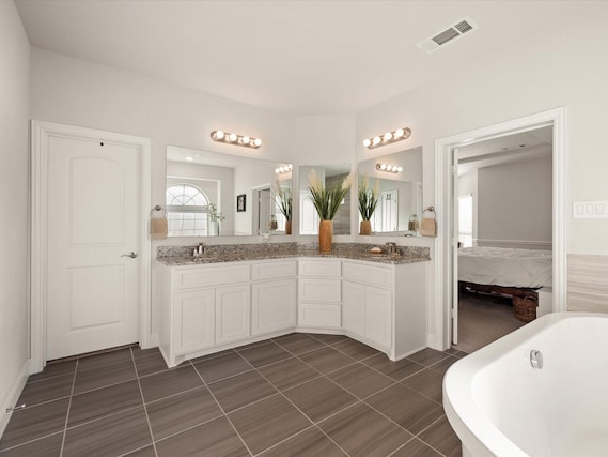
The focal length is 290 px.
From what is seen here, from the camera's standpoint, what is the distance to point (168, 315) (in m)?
2.53

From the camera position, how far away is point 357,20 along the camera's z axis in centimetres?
208

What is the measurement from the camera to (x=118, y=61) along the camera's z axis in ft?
8.57

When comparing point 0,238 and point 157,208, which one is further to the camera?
point 157,208

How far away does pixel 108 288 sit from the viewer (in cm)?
274

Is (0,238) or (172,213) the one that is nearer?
(0,238)

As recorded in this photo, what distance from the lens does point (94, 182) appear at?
268cm

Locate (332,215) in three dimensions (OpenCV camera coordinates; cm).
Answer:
(35, -16, 358)

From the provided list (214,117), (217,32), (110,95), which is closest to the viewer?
(217,32)

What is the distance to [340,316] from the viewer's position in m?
3.14

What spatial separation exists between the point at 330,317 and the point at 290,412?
1.36 meters

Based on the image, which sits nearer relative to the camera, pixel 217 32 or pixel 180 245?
pixel 217 32

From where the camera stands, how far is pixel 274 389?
7.03ft

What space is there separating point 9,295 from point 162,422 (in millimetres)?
1272

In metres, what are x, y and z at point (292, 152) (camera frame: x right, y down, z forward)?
(-0.15, -0.99, 3.85)

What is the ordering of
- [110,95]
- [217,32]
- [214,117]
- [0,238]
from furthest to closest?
[214,117]
[110,95]
[217,32]
[0,238]

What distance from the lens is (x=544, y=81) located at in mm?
2157

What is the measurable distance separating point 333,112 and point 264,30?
1.67 metres

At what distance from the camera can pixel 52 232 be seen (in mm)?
2506

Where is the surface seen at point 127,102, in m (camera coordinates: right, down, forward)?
(-1.66, -1.19, 2.78)

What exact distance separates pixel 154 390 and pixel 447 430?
6.38ft

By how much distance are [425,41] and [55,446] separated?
354cm

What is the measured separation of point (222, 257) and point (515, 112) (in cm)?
277
